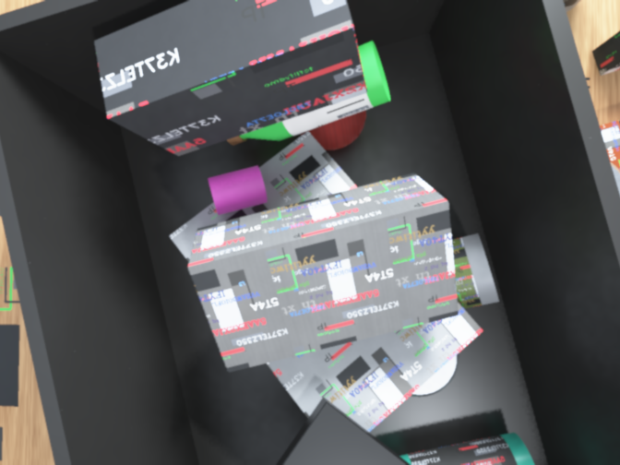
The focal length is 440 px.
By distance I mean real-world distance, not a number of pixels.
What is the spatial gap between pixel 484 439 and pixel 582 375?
15.1 centimetres

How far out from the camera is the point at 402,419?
499 mm

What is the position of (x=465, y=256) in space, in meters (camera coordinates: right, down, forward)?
(0.142, 0.021, 0.413)

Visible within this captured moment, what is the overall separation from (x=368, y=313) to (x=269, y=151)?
257 millimetres

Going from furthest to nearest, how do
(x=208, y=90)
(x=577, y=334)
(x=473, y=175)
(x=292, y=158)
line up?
(x=473, y=175)
(x=292, y=158)
(x=577, y=334)
(x=208, y=90)

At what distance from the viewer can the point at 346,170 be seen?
20.06 inches

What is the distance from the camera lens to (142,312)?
45.7 cm

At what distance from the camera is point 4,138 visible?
0.307m

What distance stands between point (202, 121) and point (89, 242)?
15.7 centimetres

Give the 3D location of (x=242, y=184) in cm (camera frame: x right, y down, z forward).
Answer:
(-5.8, -4.0, 37.1)

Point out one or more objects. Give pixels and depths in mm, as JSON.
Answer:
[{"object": "cylinder", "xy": [238, 190], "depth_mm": 371}]

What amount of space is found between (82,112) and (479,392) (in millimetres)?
514

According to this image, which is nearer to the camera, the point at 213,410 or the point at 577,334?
the point at 577,334

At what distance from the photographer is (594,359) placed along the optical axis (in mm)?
341

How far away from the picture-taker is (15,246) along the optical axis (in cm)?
29.9

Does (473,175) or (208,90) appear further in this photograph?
(473,175)

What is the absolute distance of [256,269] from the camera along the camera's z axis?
30.1 centimetres

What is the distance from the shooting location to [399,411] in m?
0.499
